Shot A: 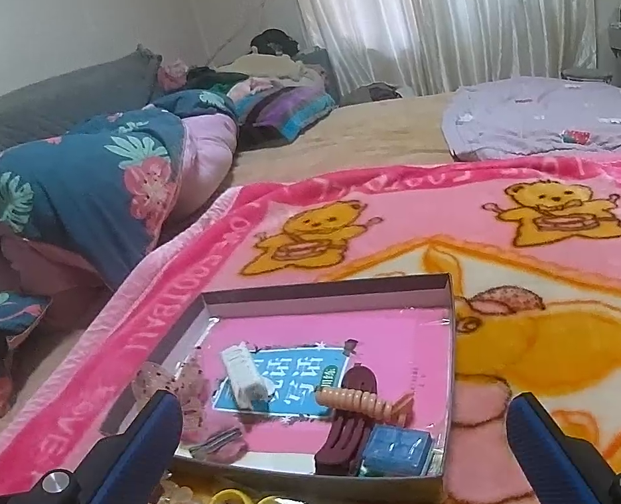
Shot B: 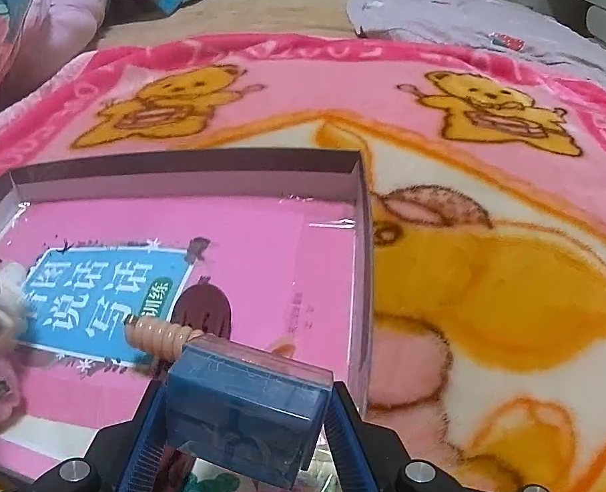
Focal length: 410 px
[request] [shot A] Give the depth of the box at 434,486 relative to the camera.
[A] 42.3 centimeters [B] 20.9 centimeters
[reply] B
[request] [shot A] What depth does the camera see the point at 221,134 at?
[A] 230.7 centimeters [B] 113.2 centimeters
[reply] B
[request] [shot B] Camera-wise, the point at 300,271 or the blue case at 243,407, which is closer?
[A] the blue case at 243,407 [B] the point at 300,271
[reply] A
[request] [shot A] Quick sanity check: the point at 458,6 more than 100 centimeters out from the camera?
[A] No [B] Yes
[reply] B
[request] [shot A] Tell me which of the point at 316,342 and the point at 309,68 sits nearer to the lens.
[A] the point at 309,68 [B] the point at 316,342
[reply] B
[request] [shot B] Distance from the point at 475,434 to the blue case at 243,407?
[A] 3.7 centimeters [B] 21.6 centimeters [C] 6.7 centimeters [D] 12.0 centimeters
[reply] D
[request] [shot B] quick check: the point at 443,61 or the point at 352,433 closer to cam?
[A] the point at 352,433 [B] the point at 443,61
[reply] A
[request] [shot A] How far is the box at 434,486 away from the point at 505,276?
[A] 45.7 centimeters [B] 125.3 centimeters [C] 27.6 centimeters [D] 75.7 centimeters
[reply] C
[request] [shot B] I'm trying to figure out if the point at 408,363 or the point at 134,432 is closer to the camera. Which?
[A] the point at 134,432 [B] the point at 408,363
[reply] A
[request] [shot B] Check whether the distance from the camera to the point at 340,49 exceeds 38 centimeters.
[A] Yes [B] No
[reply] A
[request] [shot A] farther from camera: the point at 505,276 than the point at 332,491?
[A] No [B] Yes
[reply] B
